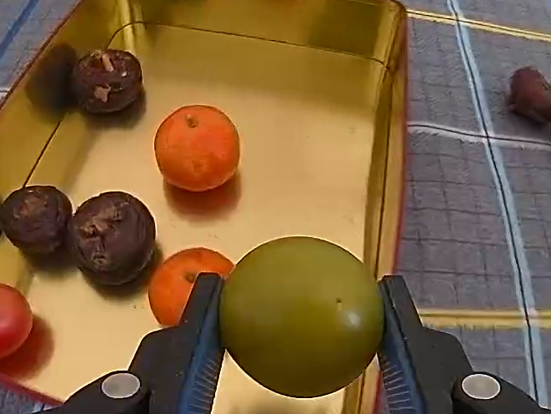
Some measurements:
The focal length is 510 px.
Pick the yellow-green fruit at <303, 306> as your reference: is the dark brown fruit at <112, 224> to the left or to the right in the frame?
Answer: Left
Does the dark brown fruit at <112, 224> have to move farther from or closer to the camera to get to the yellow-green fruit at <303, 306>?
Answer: Closer
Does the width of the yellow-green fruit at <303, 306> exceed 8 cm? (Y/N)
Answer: N
